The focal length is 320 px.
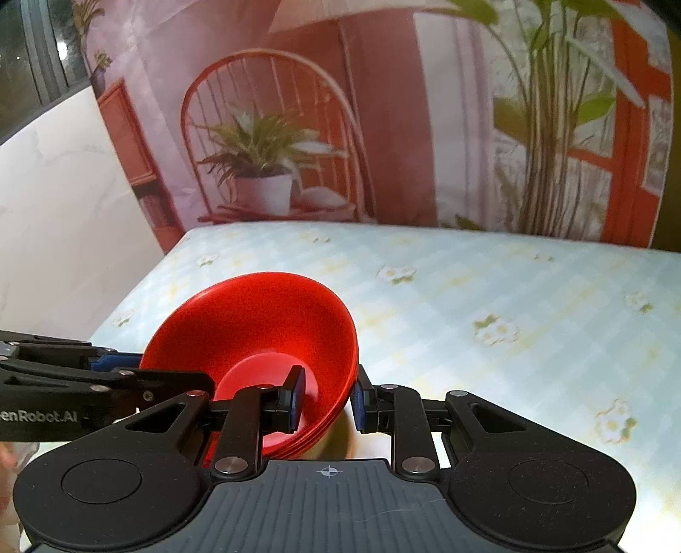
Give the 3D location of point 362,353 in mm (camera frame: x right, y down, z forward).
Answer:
(33, 53, 297)

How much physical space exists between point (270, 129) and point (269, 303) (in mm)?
459

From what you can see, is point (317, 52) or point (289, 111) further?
point (289, 111)

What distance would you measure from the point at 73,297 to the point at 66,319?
8.5 cm

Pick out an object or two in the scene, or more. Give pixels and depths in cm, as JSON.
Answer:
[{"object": "white wall", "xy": [64, 213], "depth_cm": 76.7}, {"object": "table", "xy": [511, 298], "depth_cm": 30.4}]

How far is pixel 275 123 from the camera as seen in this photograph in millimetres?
505

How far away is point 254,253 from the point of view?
1.594ft

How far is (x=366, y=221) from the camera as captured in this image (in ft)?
1.909

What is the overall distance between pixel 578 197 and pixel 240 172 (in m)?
0.627

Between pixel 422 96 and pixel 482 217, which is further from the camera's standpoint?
pixel 482 217

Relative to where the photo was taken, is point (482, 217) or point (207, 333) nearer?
point (207, 333)

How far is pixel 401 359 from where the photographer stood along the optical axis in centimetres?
28.2

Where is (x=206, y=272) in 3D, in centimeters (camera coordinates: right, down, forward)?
(-19.0, -3.9, 47.7)

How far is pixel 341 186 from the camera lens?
1.799 feet

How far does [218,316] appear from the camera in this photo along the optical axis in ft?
0.583

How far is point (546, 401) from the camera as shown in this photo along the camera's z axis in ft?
0.680

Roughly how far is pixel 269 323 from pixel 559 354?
25.8 cm

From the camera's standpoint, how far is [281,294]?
17.8cm
